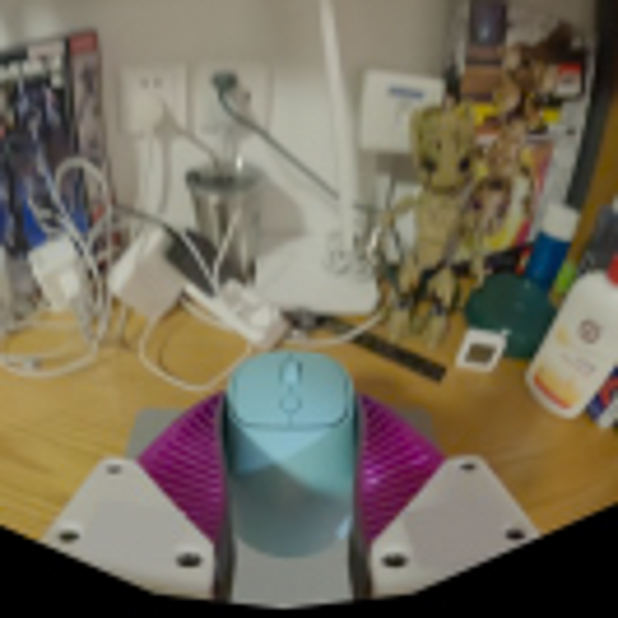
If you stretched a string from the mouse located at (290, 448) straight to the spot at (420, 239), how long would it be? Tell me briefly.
Best guess: 33.5 centimetres.
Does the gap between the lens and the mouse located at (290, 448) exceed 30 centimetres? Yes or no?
no
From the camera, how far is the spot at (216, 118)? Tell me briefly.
Its depth is about 43.0 centimetres.
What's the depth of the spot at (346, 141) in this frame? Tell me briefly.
Depth: 39.5 centimetres.
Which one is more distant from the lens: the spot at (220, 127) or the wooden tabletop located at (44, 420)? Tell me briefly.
The spot at (220, 127), by depth.
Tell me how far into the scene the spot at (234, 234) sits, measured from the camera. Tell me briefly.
Close to 42.0 centimetres.
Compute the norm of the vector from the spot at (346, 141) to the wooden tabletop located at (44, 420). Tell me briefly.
Roughly 41.1 centimetres in a straight line.
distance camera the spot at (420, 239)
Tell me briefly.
It's about 41.6 centimetres away.
